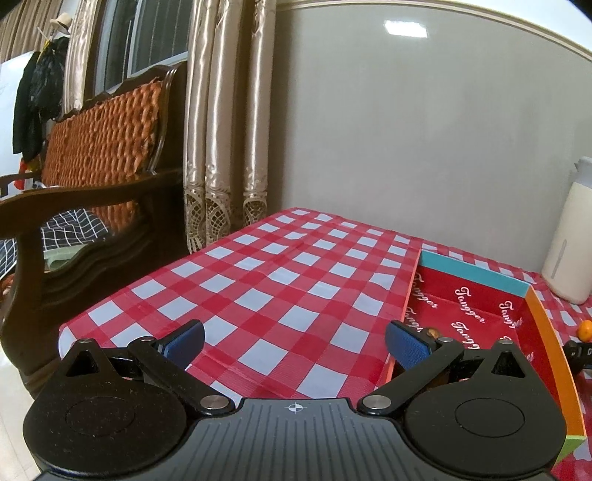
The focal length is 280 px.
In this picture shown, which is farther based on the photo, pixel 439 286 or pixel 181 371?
pixel 439 286

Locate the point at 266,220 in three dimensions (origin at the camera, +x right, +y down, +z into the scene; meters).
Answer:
(-0.057, -0.069, 0.535)

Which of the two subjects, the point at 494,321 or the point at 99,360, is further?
the point at 494,321

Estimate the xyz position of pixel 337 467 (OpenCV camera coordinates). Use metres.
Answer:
(0.008, 0.040, 0.041)

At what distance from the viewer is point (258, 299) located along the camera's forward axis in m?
0.300

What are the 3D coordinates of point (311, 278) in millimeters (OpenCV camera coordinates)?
(20, 28, 350)

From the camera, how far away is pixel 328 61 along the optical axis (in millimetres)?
522

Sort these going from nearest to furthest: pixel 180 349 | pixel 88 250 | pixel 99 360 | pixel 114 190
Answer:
pixel 99 360 < pixel 180 349 < pixel 114 190 < pixel 88 250

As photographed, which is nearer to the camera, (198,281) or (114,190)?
(198,281)

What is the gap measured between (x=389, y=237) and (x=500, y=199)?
0.264 metres

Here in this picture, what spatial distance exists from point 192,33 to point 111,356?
768 mm

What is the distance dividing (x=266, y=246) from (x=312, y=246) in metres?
0.072

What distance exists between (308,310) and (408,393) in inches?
9.01

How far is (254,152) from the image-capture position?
60.4cm

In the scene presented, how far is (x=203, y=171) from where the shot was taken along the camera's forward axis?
594 mm

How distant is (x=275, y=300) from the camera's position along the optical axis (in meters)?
0.303

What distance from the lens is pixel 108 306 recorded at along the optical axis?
0.253 m

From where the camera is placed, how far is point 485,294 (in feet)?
0.956

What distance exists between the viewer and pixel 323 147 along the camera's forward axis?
23.88 inches

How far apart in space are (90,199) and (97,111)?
0.715m

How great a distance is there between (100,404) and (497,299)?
15.30 inches

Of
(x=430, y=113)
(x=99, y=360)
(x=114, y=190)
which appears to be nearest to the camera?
(x=99, y=360)

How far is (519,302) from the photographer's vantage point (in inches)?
10.57
